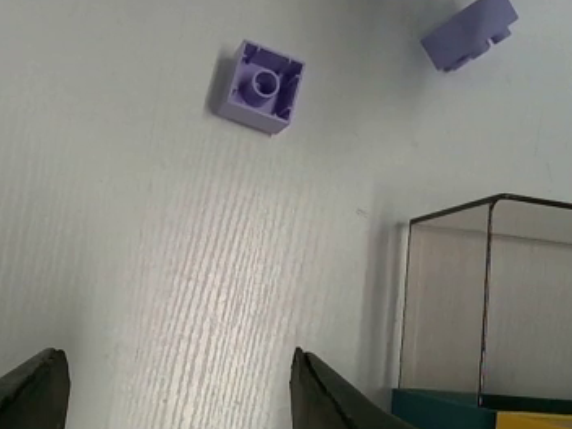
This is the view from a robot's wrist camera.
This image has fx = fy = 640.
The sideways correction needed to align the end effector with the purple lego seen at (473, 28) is 13.9 centimetres to the right.
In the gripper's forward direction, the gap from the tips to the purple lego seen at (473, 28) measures 22.3 centimetres.
